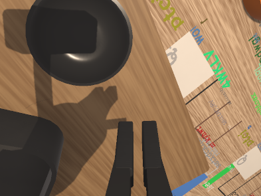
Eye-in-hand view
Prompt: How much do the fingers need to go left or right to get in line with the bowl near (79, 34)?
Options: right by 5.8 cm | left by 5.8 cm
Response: left by 5.8 cm

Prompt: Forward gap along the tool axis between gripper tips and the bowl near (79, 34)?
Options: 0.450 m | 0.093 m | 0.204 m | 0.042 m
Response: 0.093 m

